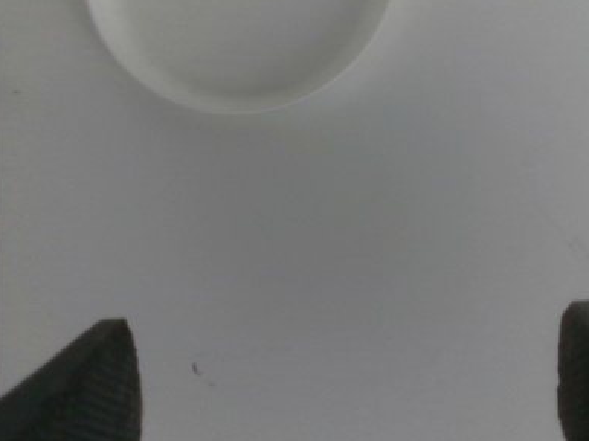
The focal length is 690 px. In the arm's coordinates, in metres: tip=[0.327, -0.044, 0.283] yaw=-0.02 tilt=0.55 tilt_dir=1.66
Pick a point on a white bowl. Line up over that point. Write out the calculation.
White bowl: at (240, 2)
Where the gripper would land: (382, 327)
Offset right in the image ~ -0.077 m
Offset up in the image ~ 0.195 m
Image right, in the arm's axes = (cos(yaw), sin(yaw)) = (cos(-0.02), sin(-0.02)) = (1.000, -0.020)
Image up, in the arm's axes = (-sin(yaw), cos(yaw)) = (0.020, 1.000)
Move = offset right * image right + offset up * image up = -0.077 * (1.000, -0.020) + 0.195 * (0.020, 1.000) = (-0.073, 0.197) m
Target = tip + move = (0.327, -0.044) + (-0.073, 0.197) = (0.254, 0.153) m
Length of the move = sqrt((-0.073)**2 + 0.197**2) = 0.210 m
Already lined up (within 0.02 m)? 0.210 >= 0.02, so no
